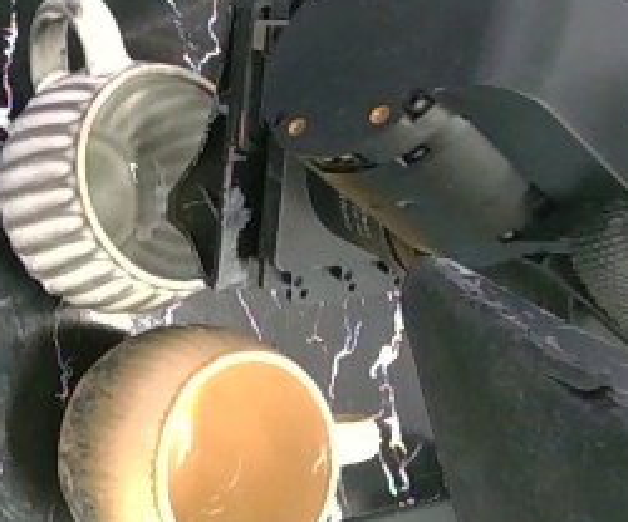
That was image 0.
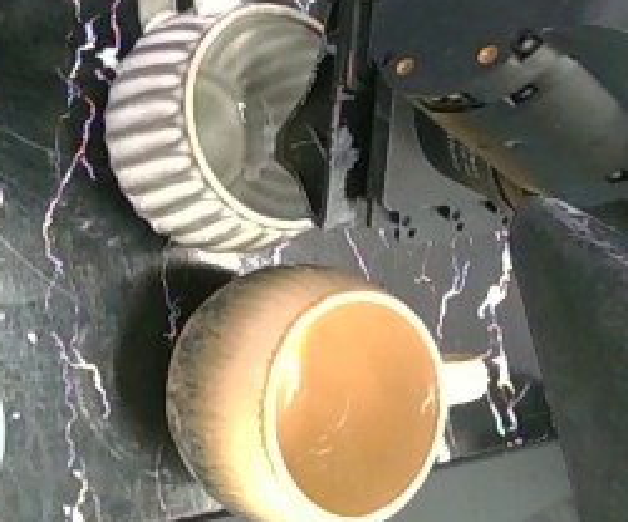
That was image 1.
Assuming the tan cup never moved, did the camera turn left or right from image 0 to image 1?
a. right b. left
b.
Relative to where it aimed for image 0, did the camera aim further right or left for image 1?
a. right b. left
b.
